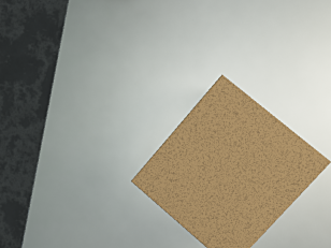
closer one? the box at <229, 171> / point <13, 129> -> The box at <229, 171>
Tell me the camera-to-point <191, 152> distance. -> 0.279 metres
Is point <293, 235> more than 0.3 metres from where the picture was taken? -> Yes
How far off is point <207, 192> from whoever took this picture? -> 0.277 metres
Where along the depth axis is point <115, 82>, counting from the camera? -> 0.383 metres
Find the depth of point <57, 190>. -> 0.385 metres
